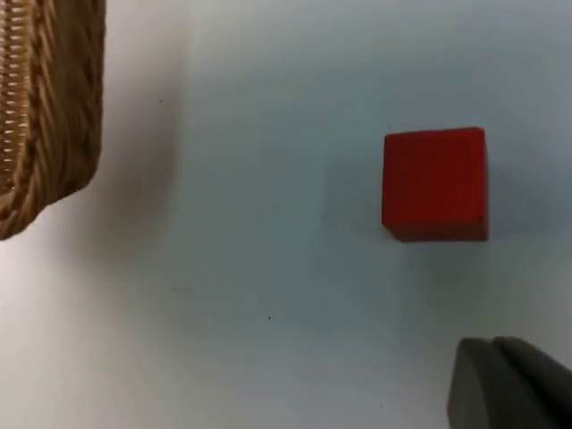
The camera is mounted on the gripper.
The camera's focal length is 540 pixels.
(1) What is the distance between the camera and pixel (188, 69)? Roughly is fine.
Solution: 43 centimetres
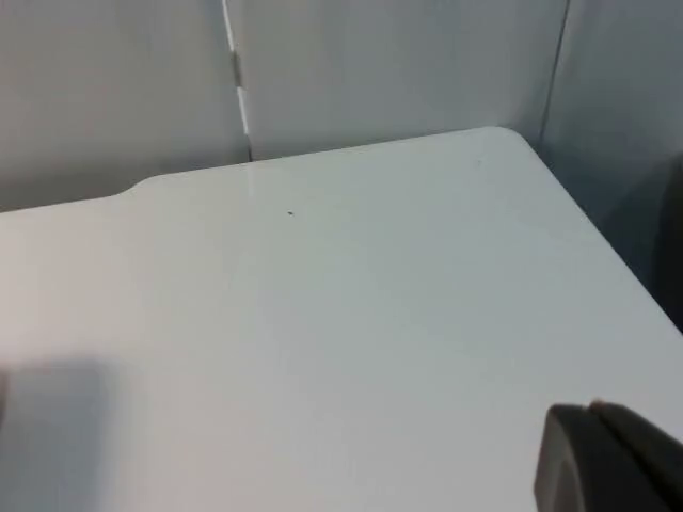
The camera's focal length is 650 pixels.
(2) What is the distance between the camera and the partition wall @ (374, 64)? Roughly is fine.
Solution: 80 centimetres
